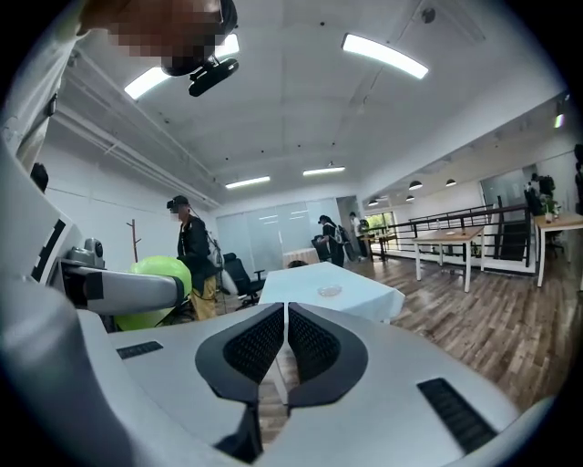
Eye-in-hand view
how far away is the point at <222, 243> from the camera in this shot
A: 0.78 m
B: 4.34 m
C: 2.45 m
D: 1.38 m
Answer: B
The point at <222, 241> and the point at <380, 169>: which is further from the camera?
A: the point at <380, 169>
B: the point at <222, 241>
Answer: B
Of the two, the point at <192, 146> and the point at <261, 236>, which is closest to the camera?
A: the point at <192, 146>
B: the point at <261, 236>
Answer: A
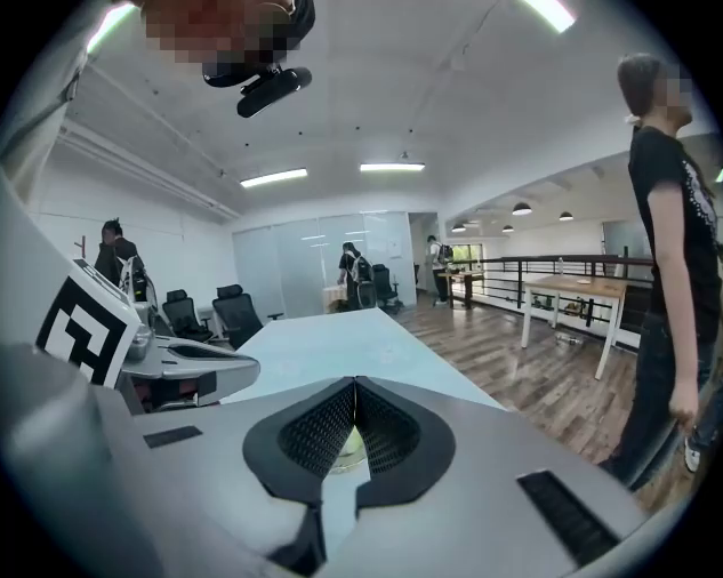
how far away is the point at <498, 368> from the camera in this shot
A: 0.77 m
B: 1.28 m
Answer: B
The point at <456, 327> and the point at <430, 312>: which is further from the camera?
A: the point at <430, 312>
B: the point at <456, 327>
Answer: A
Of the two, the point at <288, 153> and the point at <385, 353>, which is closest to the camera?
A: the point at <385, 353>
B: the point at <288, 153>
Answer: A
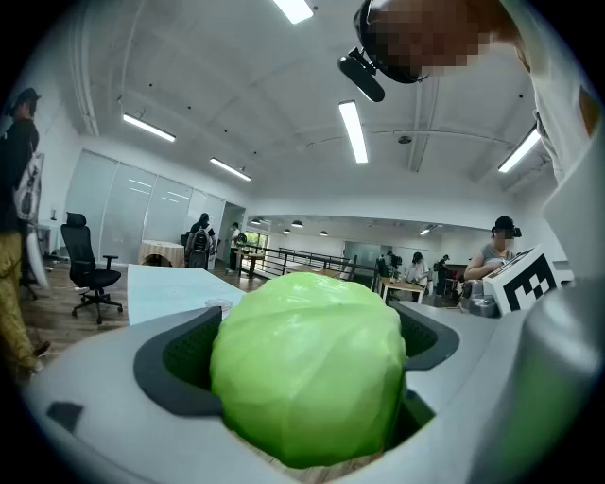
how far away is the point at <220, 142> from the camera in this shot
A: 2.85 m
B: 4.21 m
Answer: A
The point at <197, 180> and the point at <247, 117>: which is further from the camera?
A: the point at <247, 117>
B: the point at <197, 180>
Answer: B
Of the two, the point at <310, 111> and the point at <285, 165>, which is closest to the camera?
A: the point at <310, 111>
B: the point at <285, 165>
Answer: A
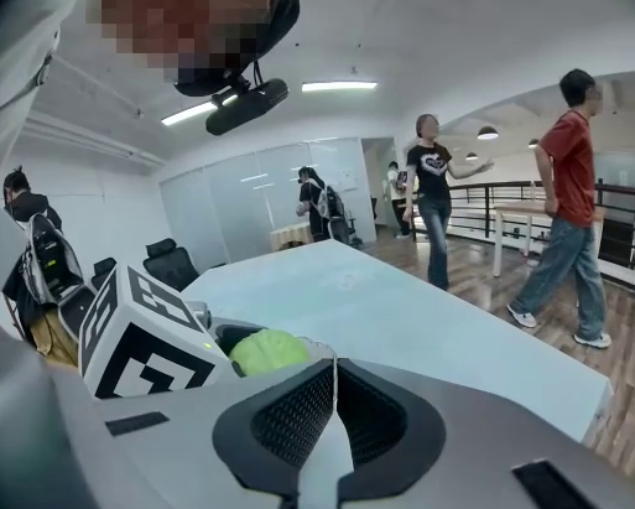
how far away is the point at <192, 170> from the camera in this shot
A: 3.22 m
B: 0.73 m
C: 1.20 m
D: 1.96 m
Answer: A
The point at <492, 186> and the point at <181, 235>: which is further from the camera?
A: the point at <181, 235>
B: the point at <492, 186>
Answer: A
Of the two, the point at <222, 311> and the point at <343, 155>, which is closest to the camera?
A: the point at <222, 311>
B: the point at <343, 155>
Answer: A
